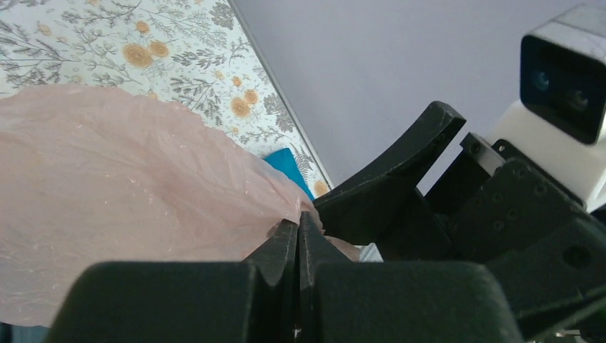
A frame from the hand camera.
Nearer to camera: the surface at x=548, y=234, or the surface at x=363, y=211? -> The surface at x=548, y=234.
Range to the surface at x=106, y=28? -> 0.438 meters.
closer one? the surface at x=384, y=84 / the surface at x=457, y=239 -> The surface at x=457, y=239.
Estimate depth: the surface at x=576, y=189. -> 0.126 meters.
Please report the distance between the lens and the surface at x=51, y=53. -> 0.382 meters.
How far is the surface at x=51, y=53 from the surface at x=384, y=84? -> 0.524 meters.
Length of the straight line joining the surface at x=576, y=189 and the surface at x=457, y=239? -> 0.053 meters.
